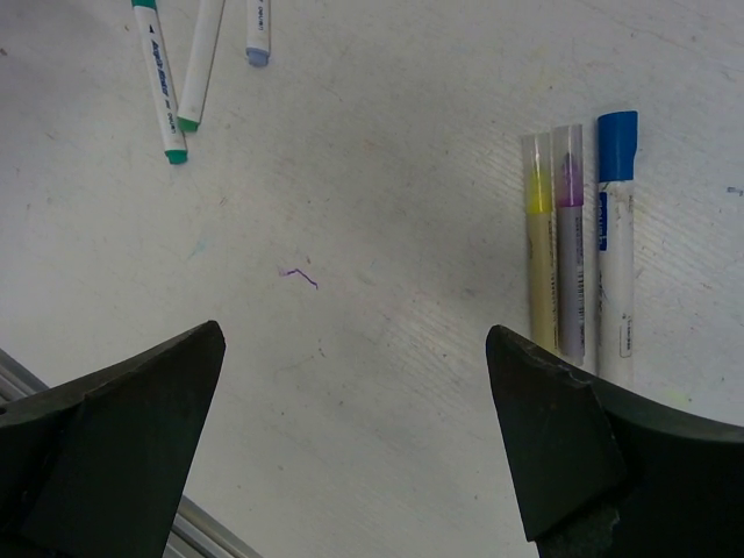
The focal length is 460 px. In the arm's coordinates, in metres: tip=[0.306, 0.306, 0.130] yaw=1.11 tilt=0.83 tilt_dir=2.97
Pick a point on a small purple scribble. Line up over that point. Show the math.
Small purple scribble: pixel (285, 273)
Where the gripper would land: (420, 296)
Error right in the picture ≈ -0.084 m
Error up in the picture ≈ 0.011 m
Picture right, in the arm's axes = (cos(yaw), sin(yaw)) = (cos(1.11), sin(1.11)) = (0.445, 0.896)
Picture up, in the arm's axes = (-sin(yaw), cos(yaw)) = (-0.896, 0.445)
Move = error right × picture right + error up × picture up = -0.084 × (0.445, 0.896) + 0.011 × (-0.896, 0.445) = (-0.047, -0.070) m
Goal = tip + move = (0.306, 0.306) + (-0.047, -0.070) = (0.259, 0.236) m
Distance to move = √((-0.047)² + (-0.070)²) = 0.084 m
Lined up before the move (within 0.02 m)? 0.084 ≥ 0.02, so no
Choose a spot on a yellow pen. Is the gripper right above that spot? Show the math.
Yellow pen: pixel (536, 145)
Where the gripper would land: (420, 296)
Error right in the picture ≈ 0.058 m
Error up in the picture ≈ 0.078 m
Picture right, in the arm's axes = (cos(yaw), sin(yaw)) = (cos(1.11), sin(1.11)) = (0.445, 0.896)
Picture up, in the arm's axes = (-sin(yaw), cos(yaw)) = (-0.896, 0.445)
Move = error right × picture right + error up × picture up = 0.058 × (0.445, 0.896) + 0.078 × (-0.896, 0.445) = (-0.044, 0.087) m
Goal = tip + move = (0.306, 0.306) + (-0.044, 0.087) = (0.262, 0.393) m
Distance to move = √((-0.044)² + 0.087²) = 0.097 m
Lined up (within 0.02 m)? 0.097 ≥ 0.02, so no
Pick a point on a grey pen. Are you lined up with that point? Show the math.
Grey pen: pixel (566, 136)
Where the gripper would land: (420, 296)
Error right in the picture ≈ 0.072 m
Error up in the picture ≈ 0.083 m
Picture right, in the arm's axes = (cos(yaw), sin(yaw)) = (cos(1.11), sin(1.11)) = (0.445, 0.896)
Picture up, in the arm's axes = (-sin(yaw), cos(yaw)) = (-0.896, 0.445)
Move = error right × picture right + error up × picture up = 0.072 × (0.445, 0.896) + 0.083 × (-0.896, 0.445) = (-0.042, 0.101) m
Goal = tip + move = (0.306, 0.306) + (-0.042, 0.101) = (0.264, 0.407) m
Distance to move = √((-0.042)² + 0.101²) = 0.109 m
Lined up (within 0.02 m)? 0.109 ≥ 0.02, so no
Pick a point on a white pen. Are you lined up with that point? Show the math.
White pen: pixel (200, 76)
Where the gripper would land: (420, 296)
Error right in the picture ≈ -0.132 m
Error up in the picture ≈ 0.128 m
Picture right, in the arm's axes = (cos(yaw), sin(yaw)) = (cos(1.11), sin(1.11)) = (0.445, 0.896)
Picture up, in the arm's axes = (-sin(yaw), cos(yaw)) = (-0.896, 0.445)
Move = error right × picture right + error up × picture up = -0.132 × (0.445, 0.896) + 0.128 × (-0.896, 0.445) = (-0.173, -0.061) m
Goal = tip + move = (0.306, 0.306) + (-0.173, -0.061) = (0.133, 0.245) m
Distance to move = √((-0.173)² + (-0.061)²) = 0.183 m
Lined up (within 0.02 m)? 0.183 ≥ 0.02, so no
